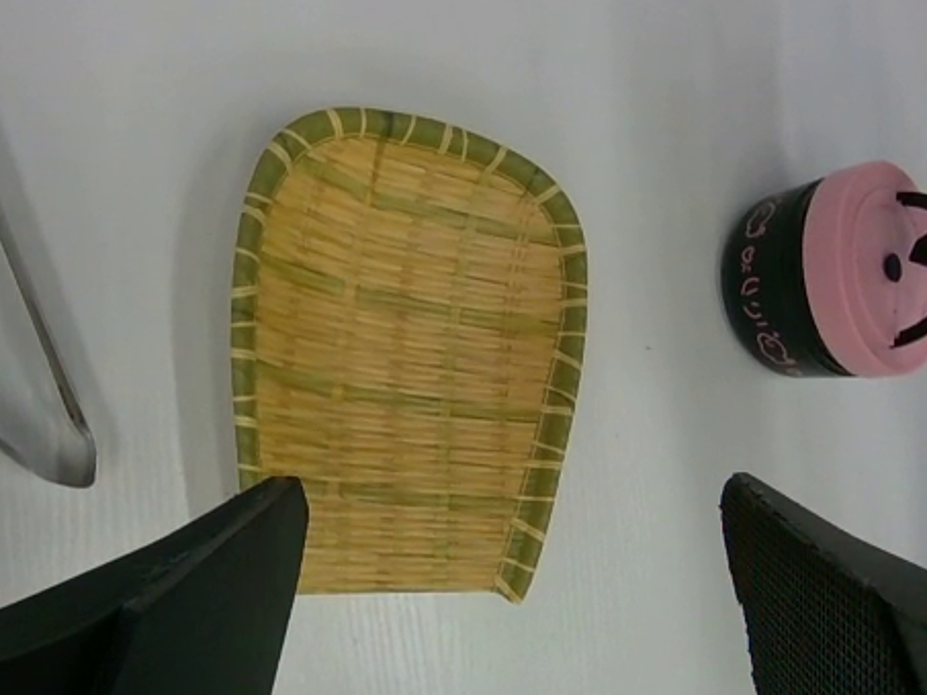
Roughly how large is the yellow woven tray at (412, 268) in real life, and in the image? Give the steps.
Real size ≈ 20.6 cm
Edges: (397, 589), (416, 117)
Size in the image = √((416 − 397)² + (589 − 117)²) = 472 px
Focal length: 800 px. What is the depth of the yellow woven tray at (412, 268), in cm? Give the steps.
Depth = focal length × real size ÷ size in the image = 800 × 20.6 ÷ 472 = 34.9 cm
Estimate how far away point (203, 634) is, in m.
0.103
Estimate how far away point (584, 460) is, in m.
0.431
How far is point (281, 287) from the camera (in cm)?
33.0
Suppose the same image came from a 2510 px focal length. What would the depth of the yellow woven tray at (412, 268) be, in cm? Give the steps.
Depth = focal length × real size ÷ size in the image = 2510 × 20.6 ÷ 472 = 109.5 cm
